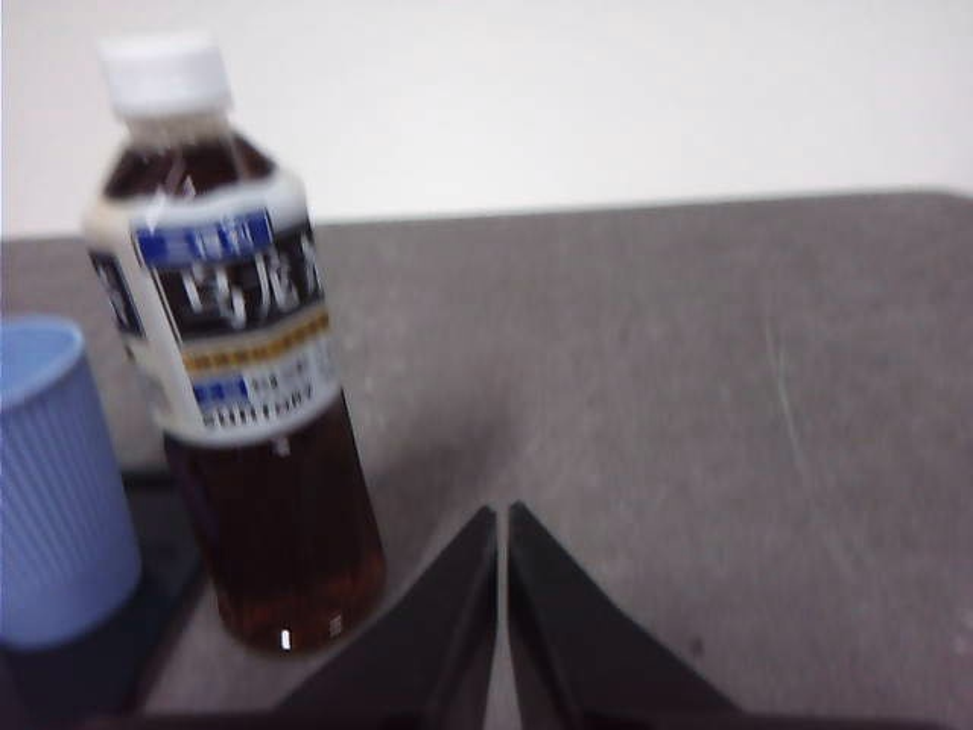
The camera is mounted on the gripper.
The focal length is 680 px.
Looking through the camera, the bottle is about 17.2 centimeters away.
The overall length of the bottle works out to 20.0 centimeters.
